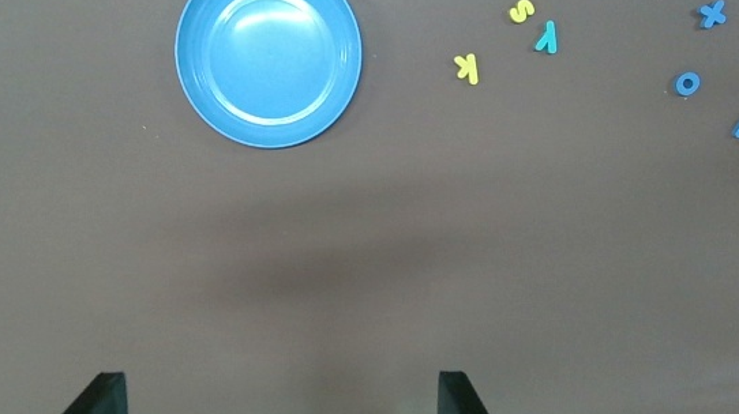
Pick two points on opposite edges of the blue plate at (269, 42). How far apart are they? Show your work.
True size ≈ 19.5 cm
Edges: (176, 52), (360, 52)
Size in the image = 360 − 176 = 184 px
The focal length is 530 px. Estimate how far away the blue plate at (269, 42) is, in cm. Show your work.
Depth = focal length × true size / size in the image = 530 × 19.5 / 184 = 56.2 cm
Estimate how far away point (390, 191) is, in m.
0.612
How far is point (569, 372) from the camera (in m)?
0.663
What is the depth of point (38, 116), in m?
0.596
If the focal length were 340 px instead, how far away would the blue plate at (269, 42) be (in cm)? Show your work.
Depth = focal length × true size / size in the image = 340 × 19.5 / 184 = 36.0 cm
